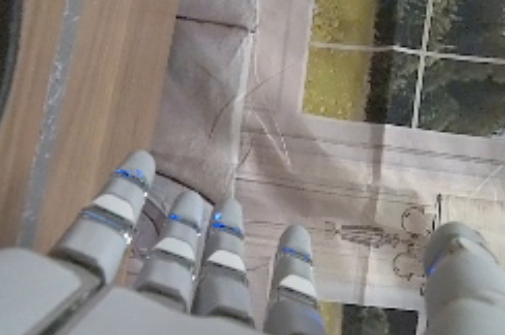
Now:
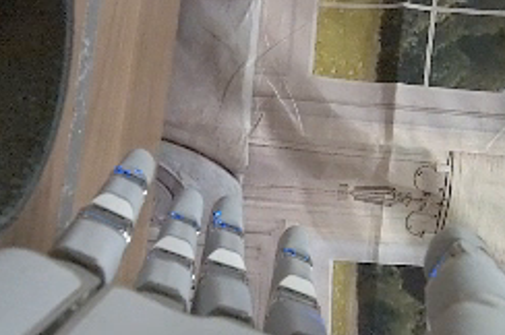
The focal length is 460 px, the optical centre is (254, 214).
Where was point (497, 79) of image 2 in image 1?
[485, 124]
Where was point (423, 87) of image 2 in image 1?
[411, 129]
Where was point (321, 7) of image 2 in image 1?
[312, 47]
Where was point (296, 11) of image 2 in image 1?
[287, 50]
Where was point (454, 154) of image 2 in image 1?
[441, 196]
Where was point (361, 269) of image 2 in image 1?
[346, 311]
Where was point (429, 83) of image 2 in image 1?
[417, 125]
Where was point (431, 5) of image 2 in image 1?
[420, 49]
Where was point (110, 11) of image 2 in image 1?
[89, 37]
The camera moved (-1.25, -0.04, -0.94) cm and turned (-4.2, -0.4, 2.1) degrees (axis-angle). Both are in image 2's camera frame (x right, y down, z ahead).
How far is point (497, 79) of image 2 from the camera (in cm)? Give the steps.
In image 1: (485, 124)
Lens distortion: small, but non-square pixels can throw off triangulation
Depth by eye ≈ 50.1 cm
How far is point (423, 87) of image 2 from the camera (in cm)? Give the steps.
In image 1: (411, 129)
Lens distortion: small, but non-square pixels can throw off triangulation
Depth by eye ≈ 50.2 cm
